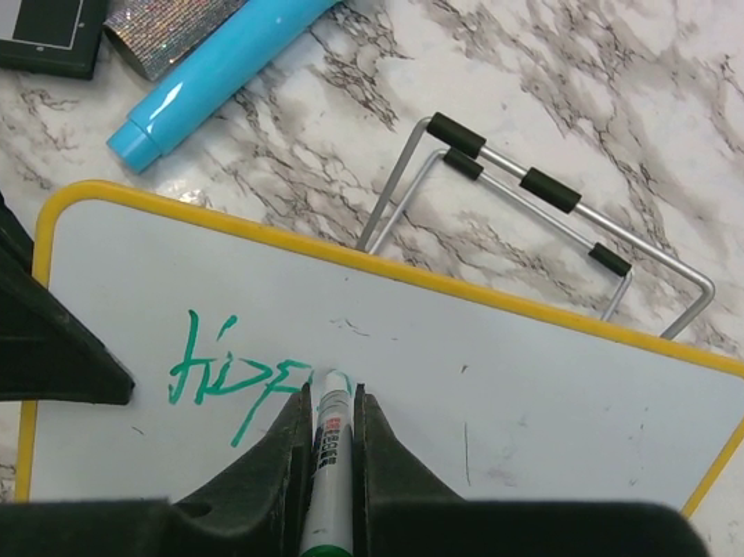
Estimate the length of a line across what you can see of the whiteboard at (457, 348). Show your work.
True span ≈ 23.7 cm
Opposite edges: (104, 342), (707, 353)
Apparent span = √((707 − 104)² + (353 − 342)²) = 603 px
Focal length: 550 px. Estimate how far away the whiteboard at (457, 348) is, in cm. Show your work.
Distance = focal length × true span / apparent span = 550 × 23.7 / 603 = 21.6 cm
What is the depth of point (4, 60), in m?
0.33
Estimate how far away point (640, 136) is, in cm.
38.1
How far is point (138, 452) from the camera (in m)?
0.22
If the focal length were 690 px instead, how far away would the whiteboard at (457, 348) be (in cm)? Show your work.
Distance = focal length × true span / apparent span = 690 × 23.7 / 603 = 27.1 cm
